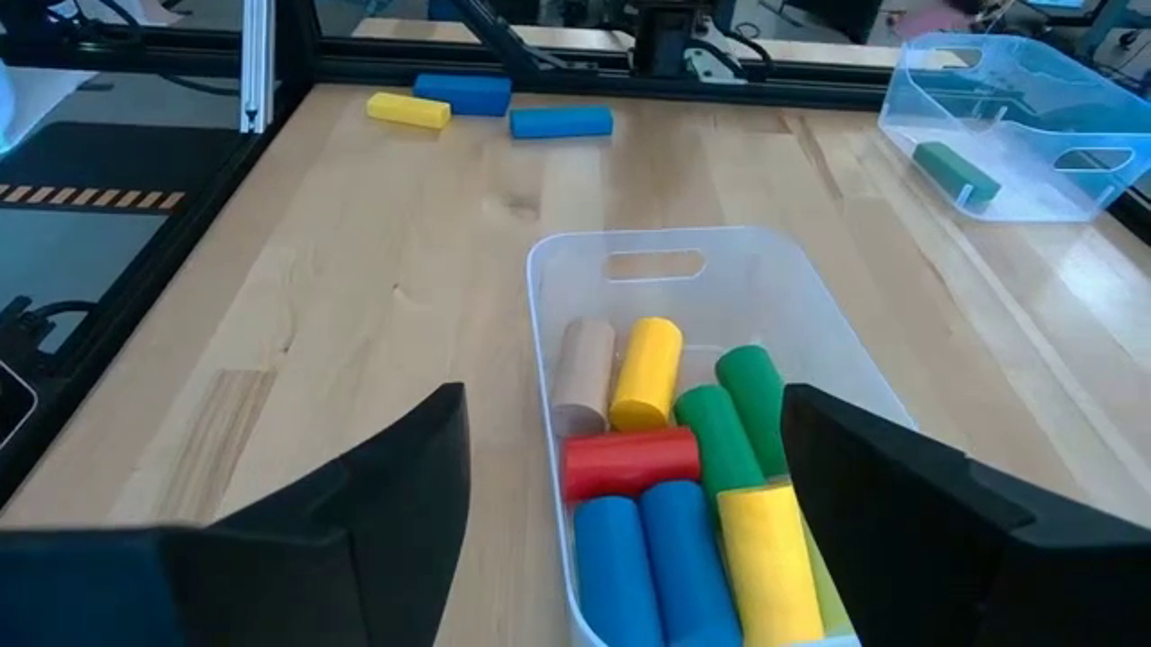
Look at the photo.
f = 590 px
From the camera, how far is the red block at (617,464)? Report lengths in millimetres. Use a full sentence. Seen from the camera, the red block at (617,464) lies at a depth of 258 millimetres.
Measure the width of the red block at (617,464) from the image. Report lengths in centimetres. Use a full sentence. Measured across, the red block at (617,464) comes to 2.7 centimetres.
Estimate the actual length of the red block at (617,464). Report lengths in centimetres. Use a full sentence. The longest side of the red block at (617,464) is approximately 6.1 centimetres.
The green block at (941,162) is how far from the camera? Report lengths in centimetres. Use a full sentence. The green block at (941,162) sits 49.2 centimetres from the camera.
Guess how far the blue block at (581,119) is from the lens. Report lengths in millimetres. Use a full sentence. The distance from the camera to the blue block at (581,119) is 521 millimetres.
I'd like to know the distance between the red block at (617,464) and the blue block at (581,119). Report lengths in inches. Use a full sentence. The distance of the red block at (617,464) from the blue block at (581,119) is about 14.1 inches.
